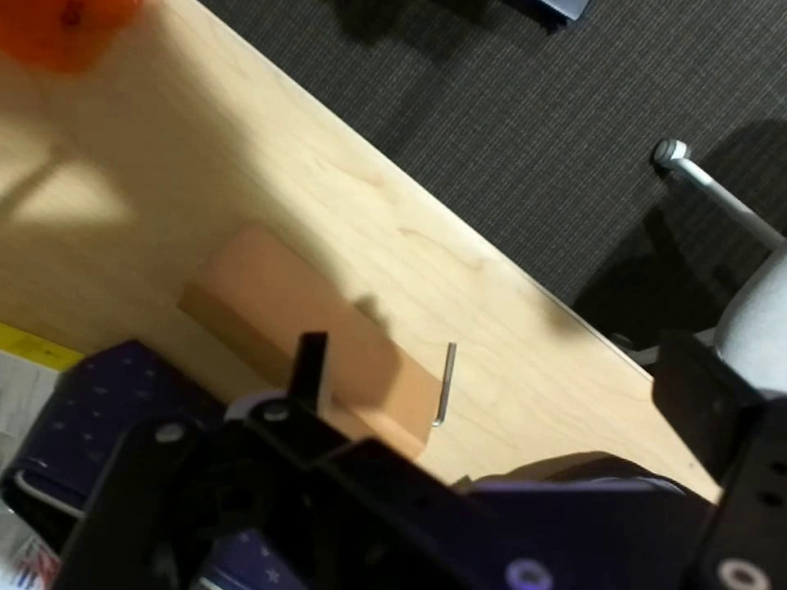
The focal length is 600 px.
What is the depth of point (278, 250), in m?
0.36
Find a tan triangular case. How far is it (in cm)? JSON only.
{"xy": [314, 312], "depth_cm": 34.8}
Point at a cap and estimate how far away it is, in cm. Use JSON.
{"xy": [578, 467], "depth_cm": 39.6}
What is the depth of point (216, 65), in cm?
35.2
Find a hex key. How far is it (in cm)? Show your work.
Position in the image: (445, 385)
Edge pixels: (438, 427), (454, 342)
Apparent size = sqrt((454 - 438)^2 + (427 - 342)^2) = 86 px
Real size: about 5.8 cm
Distance from the camera = focal length * real size / apparent size = 600 * 5.8 / 86 = 40.5 cm
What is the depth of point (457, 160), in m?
1.12
